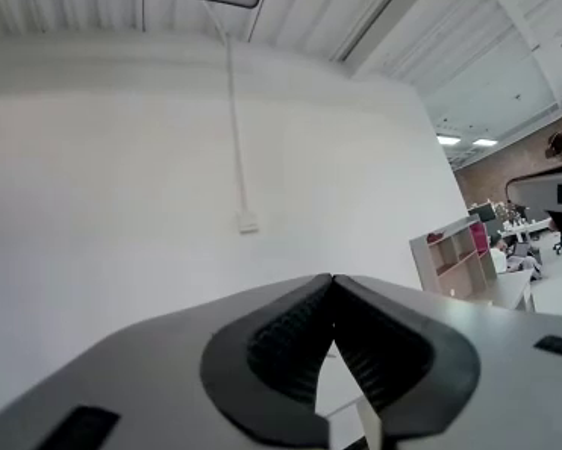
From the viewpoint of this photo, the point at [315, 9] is 1.05 m away.
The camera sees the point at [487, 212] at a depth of 2.74 m.
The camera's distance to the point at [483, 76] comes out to 1.72 m.
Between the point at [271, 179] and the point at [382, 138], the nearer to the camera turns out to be the point at [271, 179].
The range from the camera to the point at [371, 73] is 1.67 m.
